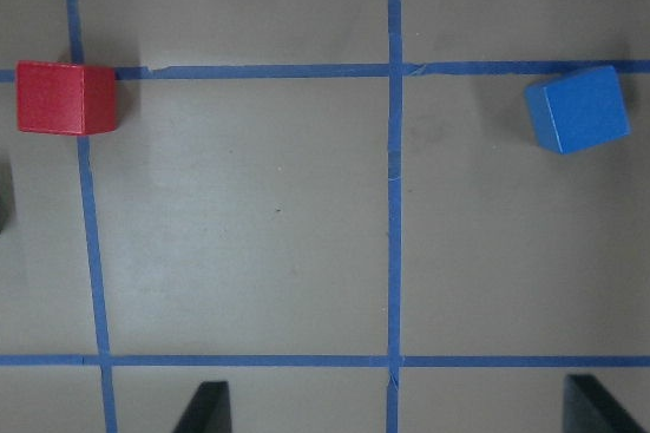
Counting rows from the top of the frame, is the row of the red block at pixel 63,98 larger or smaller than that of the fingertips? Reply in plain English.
The row number is smaller for the red block at pixel 63,98.
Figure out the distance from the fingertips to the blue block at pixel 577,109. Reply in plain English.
The gap from the gripper tips to the blue block at pixel 577,109 is around 277 mm.
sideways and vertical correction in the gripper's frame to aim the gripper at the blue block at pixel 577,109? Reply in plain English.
Aligning the claw with the blue block at pixel 577,109 in the end effector's frame takes 140 mm to the right and 95 mm up.
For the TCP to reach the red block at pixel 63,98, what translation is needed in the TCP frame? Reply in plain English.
For the jaws to reach the red block at pixel 63,98, they need to travel 213 mm to the left, 103 mm up and 228 mm forward.
